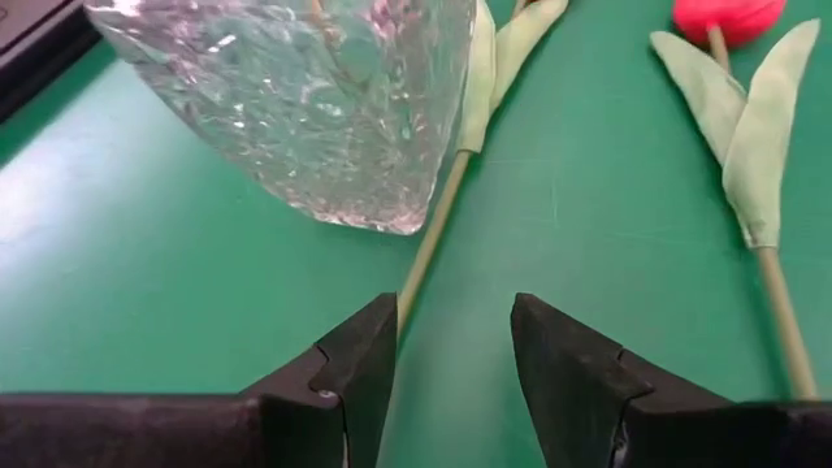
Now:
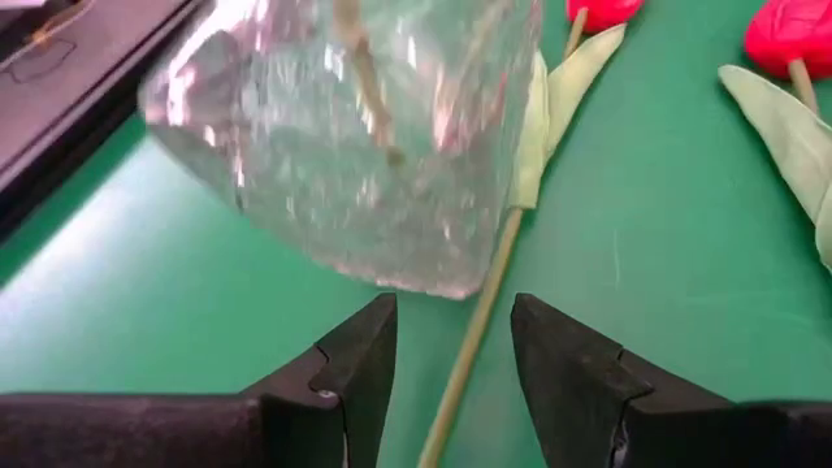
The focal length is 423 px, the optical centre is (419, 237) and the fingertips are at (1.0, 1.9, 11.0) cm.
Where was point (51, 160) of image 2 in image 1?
out of view
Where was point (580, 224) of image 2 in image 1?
[523, 168]
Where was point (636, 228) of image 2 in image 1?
[573, 173]
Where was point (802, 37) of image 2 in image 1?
[720, 5]
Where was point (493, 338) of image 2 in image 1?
[440, 270]
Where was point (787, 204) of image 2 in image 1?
[701, 152]
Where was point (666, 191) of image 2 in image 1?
[600, 141]
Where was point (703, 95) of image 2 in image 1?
[637, 58]
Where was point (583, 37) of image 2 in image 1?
[529, 1]
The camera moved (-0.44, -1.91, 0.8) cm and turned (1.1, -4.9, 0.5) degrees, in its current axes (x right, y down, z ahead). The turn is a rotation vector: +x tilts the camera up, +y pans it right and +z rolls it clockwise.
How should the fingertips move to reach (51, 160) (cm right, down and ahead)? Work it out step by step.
Match in image 1: out of view, so can't triangulate
Depth ≈ 20.4 cm
Right of the camera ≈ -18.0 cm
Down from the camera ≈ -3.8 cm
Offset = (right, down, depth) - fingertips = (-18.0, -3.8, 20.4) - (1.0, 1.9, 11.0) = (-19.0, -5.7, 9.4) cm
Between the fingers? no
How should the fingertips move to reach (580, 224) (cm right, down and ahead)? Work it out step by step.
Match in image 1: (523, 168)
Lens distortion: small
Corrected for the turn = (523, 168) rotated by (-1.1, 4.9, -0.5) degrees = (561, 174)
Parallax in y = 174 - 224 = -50 px
Pixels from centre = 174 - 237 = -63 px
Depth = (focal length · move down - pixels from centre · move ahead) / parallax = (423 · (-1.91) - (-63) · 0.8) / (-50) = (-807.93 - (-50.4)) / (-50) = -757.53 / (-50) = 15.2 cm
Right of the camera = (x - centre x) · depth / focal length = (580 - 419) · 15.2 / 423 = 5.8 cm
Down from the camera = (y - centre y) · depth / focal length = (224 - 237) · 15.2 / 423 = -0.5 cm
Offset = (right, down, depth) - fingertips = (5.8, -0.5, 15.2) - (1.0, 1.9, 11.0) = (4.8, -2.4, 4.2) cm
Between the fingers? no
